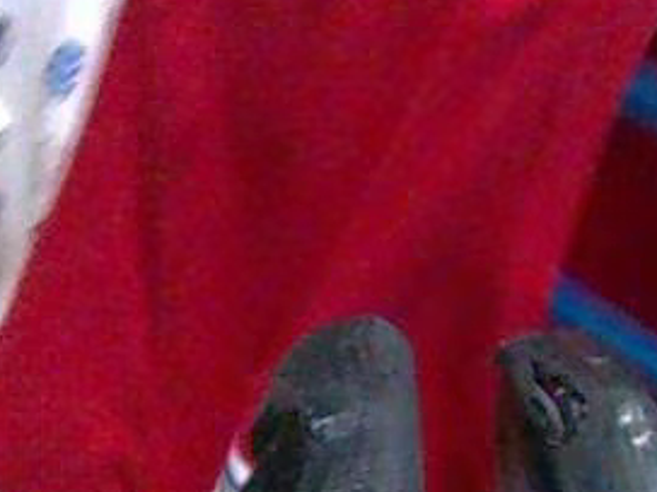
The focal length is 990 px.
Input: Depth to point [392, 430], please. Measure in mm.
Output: Roughly 74 millimeters.
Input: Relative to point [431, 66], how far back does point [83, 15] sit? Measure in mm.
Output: Roughly 622 millimeters.
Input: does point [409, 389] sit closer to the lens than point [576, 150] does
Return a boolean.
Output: True
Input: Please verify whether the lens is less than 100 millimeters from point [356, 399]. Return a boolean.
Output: True
